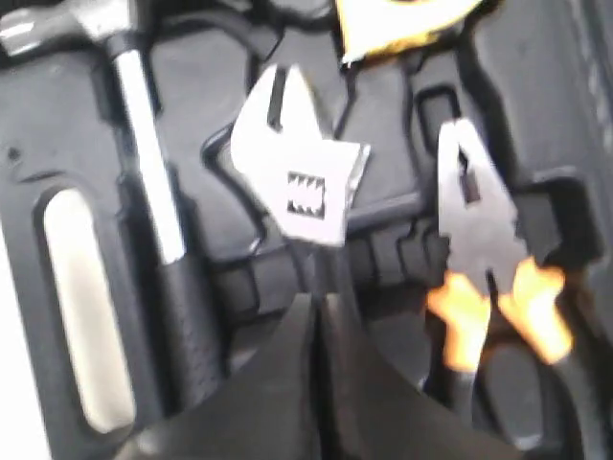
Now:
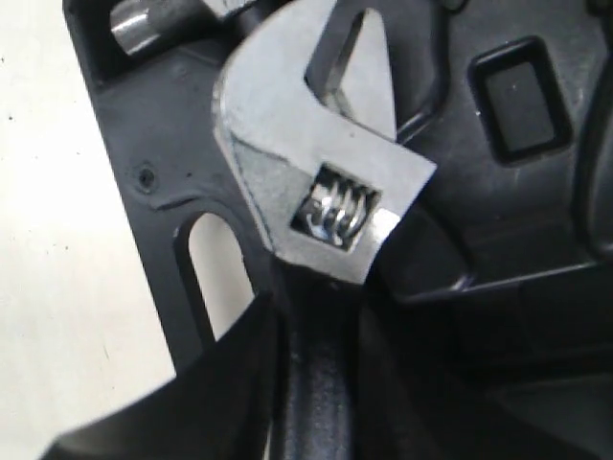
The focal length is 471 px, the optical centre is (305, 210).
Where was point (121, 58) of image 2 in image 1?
[4, 58]
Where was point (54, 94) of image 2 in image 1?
out of view
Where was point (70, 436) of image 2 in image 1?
on the gripper
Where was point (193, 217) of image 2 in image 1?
[54, 189]
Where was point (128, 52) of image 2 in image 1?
[10, 53]
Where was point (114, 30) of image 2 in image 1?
[2, 34]
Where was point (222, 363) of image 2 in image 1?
on the gripper
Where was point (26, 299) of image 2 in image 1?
out of view
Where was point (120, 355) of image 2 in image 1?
out of view
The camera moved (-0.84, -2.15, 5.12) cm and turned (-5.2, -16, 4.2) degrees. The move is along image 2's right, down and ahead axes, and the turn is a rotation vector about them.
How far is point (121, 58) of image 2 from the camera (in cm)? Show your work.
Match in image 1: (4, 58)
Lens distortion: small
Corrected for the turn = (4, 58) rotated by (5.2, 16, -4.2) degrees = (149, 48)
Parallax in x = 149 - 121 = 28 px
Pixels from centre = 149 - 305 = -156 px
Depth = (focal length * move right - pixels from centre * move ahead) / parallax = (471 * (-0.84) - (-156) * 5.12) / 28 = (-395.64 - (-798.72)) / 28 = 403.08 / 28 = 14.4 cm
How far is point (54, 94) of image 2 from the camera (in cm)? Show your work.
Match in image 1: out of view, so can't triangulate
Depth ≈ 19.3 cm
